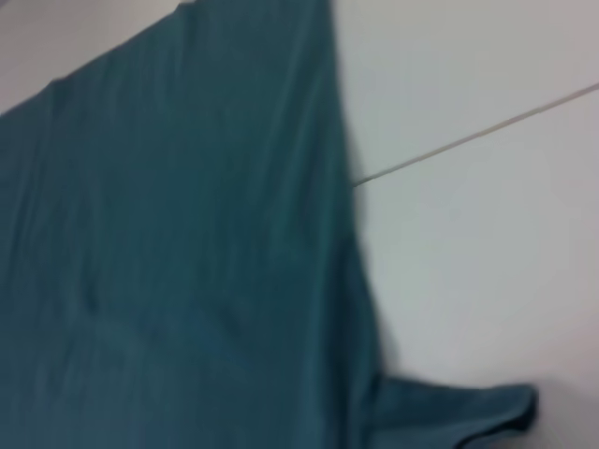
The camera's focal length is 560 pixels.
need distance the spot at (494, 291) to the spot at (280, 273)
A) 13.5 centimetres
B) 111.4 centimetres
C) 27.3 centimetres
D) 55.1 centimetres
A
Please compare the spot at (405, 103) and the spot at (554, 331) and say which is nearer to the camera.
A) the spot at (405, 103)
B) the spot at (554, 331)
B
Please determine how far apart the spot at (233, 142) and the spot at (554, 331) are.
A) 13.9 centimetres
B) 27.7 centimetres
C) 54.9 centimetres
B
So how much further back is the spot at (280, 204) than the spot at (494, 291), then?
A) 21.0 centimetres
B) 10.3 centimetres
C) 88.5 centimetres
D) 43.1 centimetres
B
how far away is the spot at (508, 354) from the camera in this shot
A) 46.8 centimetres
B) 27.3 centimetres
B
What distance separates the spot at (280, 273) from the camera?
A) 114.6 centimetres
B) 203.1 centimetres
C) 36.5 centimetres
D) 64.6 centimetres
C
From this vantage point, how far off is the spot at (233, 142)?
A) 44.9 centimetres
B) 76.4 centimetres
A
